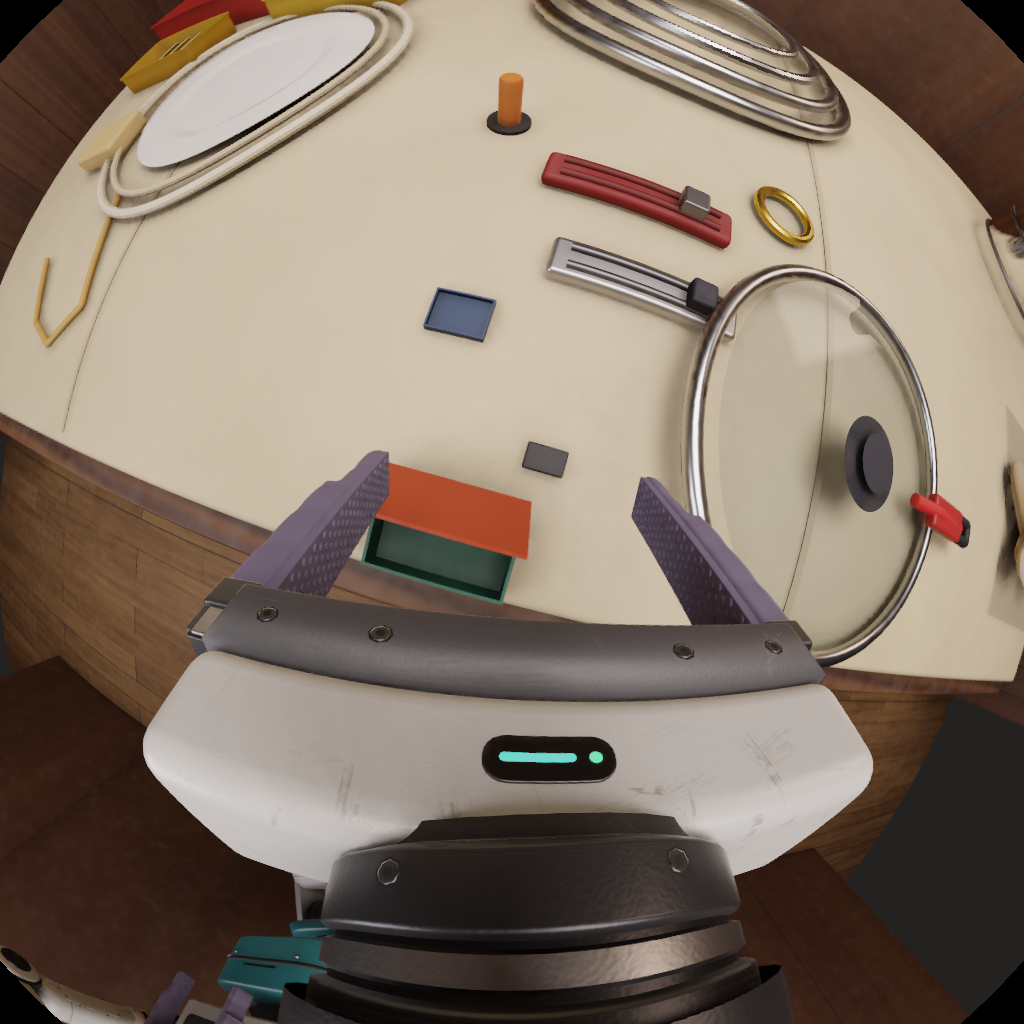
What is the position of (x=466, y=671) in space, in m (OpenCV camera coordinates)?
(-0.008, 0.027, 0.065)

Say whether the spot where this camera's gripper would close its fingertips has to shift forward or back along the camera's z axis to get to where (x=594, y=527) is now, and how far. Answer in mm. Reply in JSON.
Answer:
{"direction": "forward", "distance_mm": 183}

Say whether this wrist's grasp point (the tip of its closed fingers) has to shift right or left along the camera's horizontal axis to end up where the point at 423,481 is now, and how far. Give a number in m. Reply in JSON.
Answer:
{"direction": "left", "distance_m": 0.072}

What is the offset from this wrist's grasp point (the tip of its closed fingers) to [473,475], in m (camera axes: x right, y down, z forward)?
(-0.037, -0.020, 0.177)

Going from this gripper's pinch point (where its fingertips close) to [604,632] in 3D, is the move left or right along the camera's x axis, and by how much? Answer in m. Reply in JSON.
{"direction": "right", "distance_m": 0.017}

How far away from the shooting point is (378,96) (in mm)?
360

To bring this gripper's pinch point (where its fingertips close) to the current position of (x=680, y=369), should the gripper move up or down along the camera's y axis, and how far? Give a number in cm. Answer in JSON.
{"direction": "up", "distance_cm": 13.6}

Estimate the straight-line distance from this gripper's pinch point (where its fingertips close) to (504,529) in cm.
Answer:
8.5

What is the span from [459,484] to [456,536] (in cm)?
8.5

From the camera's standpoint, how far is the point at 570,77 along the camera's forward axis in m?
0.37

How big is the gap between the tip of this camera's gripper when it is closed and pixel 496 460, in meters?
0.18

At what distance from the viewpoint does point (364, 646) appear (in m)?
0.07

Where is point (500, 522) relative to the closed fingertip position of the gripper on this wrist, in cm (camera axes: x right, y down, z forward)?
(-1.0, 2.2, 8.9)

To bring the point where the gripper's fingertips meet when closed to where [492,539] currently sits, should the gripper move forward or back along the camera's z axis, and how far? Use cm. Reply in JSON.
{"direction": "forward", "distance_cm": 6.4}

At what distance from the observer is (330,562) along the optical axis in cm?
13.1

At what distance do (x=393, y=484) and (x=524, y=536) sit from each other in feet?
0.35

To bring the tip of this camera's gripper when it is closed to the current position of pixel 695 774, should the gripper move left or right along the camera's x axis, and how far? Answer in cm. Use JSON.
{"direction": "right", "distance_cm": 2.6}

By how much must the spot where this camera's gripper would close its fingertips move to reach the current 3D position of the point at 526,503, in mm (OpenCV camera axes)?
(11, 7, 132)

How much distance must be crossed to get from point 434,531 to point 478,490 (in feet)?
0.28

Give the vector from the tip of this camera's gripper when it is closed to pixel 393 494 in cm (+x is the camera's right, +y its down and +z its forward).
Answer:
(-8.7, 0.1, 8.2)
